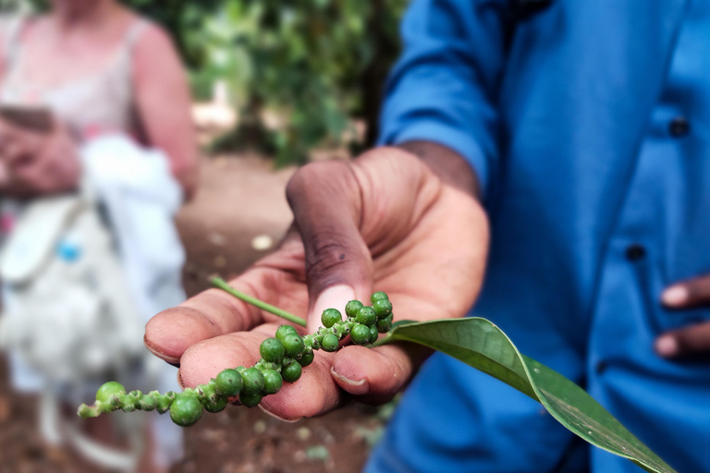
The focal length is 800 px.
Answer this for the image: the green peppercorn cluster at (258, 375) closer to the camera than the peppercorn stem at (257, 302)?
Yes
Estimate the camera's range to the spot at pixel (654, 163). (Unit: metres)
0.40
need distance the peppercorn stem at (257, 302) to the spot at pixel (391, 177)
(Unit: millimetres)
96
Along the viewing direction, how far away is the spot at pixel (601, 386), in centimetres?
42
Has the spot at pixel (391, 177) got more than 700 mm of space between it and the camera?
No
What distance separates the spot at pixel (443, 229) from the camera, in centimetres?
38
